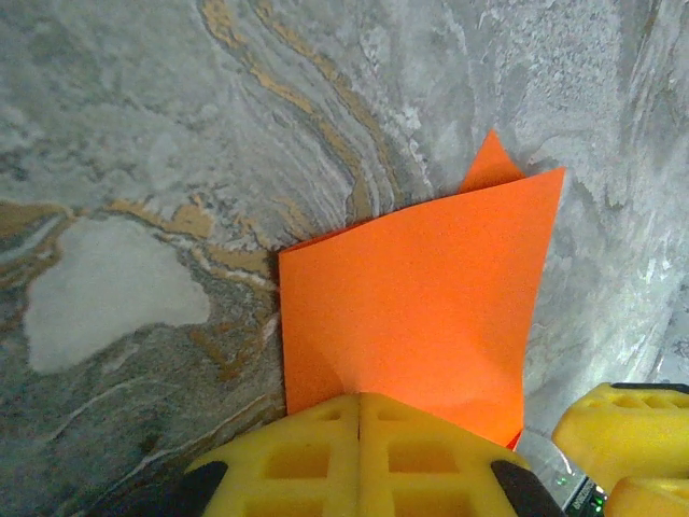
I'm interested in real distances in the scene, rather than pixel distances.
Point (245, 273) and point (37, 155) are 1.2 inches apart.
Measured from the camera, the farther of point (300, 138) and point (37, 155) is point (300, 138).
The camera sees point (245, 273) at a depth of 2.5 inches.
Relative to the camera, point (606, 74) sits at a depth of 5.6 inches.
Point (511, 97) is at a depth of 4.1 inches.
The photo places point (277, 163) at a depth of 2.4 inches.
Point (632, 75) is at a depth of 6.3 inches.
